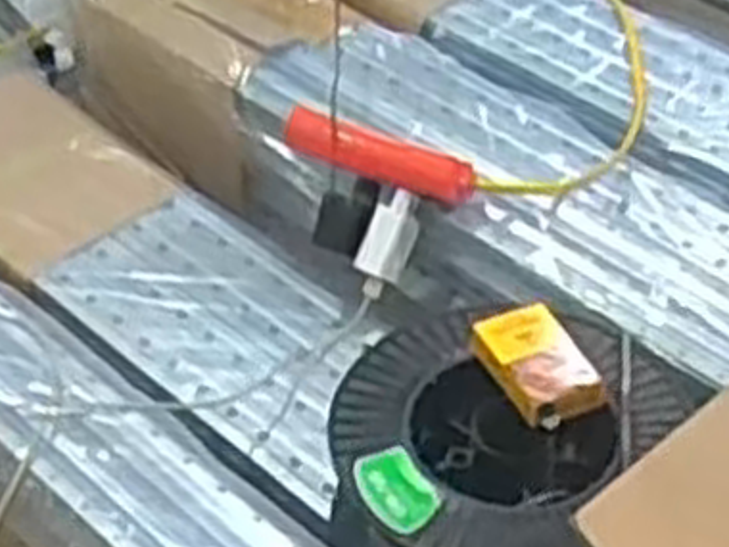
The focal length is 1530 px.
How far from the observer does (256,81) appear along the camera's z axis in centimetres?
134.4

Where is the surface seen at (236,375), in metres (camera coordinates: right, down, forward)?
(-0.098, 0.078, 1.184)

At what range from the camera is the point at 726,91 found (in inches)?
56.90

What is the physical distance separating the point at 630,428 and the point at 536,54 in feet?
2.006

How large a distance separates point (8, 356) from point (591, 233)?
1.467 ft

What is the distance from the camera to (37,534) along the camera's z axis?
103.9cm

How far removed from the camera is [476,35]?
5.008 ft

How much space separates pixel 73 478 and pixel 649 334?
42.8cm

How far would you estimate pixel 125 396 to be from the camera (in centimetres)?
108.0

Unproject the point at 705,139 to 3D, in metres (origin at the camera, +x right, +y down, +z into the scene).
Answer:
(0.314, -0.124, 1.399)

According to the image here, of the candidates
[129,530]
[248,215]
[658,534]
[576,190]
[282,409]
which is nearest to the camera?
[658,534]

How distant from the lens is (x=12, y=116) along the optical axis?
4.579 ft

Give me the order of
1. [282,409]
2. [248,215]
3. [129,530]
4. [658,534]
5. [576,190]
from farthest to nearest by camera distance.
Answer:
1. [248,215]
2. [576,190]
3. [282,409]
4. [129,530]
5. [658,534]

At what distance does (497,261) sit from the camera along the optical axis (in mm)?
1202

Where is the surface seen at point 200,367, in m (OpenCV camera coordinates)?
(-0.126, 0.073, 1.192)

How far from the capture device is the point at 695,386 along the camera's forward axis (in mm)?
1050

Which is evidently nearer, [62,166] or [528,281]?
[528,281]

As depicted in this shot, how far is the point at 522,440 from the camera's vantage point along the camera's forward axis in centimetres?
101.3

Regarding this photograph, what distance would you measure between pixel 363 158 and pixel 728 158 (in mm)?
362

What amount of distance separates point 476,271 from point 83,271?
0.320m

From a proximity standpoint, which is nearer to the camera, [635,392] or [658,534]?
[658,534]

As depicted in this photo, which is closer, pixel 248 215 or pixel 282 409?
pixel 282 409

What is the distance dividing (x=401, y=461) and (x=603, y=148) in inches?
20.13
